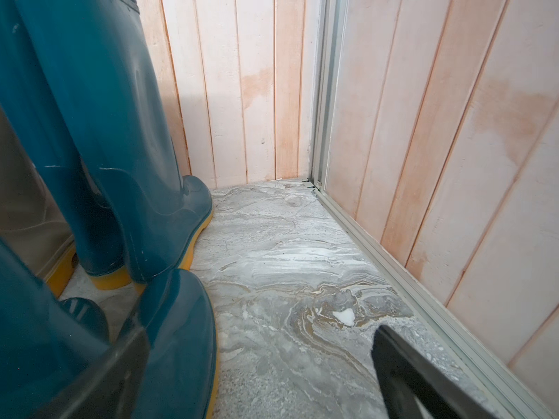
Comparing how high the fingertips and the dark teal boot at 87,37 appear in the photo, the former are lower.
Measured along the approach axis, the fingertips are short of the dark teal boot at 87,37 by 11.6cm.
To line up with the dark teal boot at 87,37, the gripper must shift left.
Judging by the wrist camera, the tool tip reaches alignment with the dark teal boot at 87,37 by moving up.
